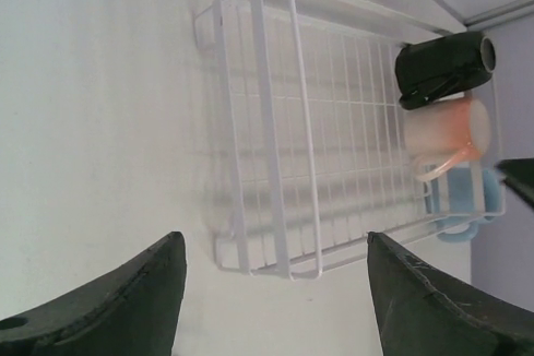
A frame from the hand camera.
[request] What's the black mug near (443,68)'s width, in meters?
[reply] Approx. 0.074 m
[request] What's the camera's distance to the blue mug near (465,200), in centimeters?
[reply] Approx. 64.1 cm
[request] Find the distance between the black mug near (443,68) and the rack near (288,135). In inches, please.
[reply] Approx. 8.9 in
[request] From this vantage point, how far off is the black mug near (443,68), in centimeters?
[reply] Approx. 54.6 cm
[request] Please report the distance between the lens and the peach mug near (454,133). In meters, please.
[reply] Approx. 0.547 m
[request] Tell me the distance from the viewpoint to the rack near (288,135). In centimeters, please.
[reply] Approx. 50.5 cm
